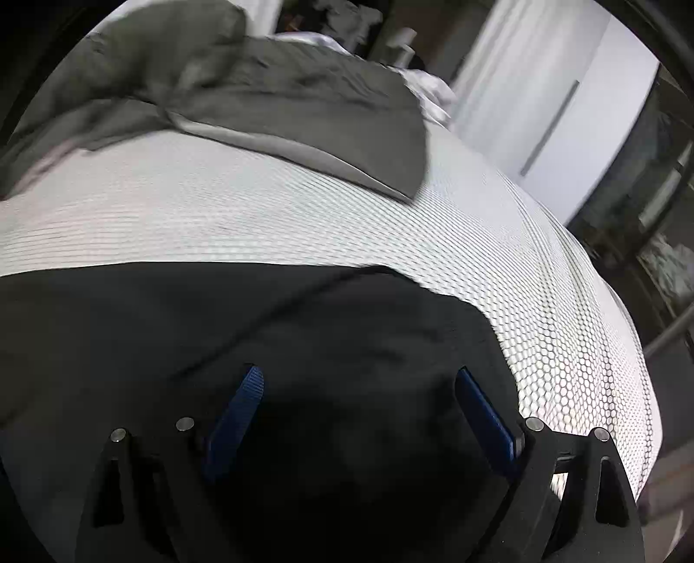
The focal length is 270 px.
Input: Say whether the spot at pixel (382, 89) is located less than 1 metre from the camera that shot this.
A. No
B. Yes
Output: B.
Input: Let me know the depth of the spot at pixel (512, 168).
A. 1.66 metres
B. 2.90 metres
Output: A.
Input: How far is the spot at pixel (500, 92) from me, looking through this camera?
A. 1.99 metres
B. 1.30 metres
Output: B.
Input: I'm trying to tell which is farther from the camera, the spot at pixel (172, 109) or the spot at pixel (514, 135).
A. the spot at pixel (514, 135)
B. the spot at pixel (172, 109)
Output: A.
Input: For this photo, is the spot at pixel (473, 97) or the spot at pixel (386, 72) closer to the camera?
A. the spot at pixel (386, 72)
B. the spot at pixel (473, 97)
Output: A.
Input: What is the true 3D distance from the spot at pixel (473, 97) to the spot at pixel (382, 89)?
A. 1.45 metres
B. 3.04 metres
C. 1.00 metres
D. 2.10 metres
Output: A.
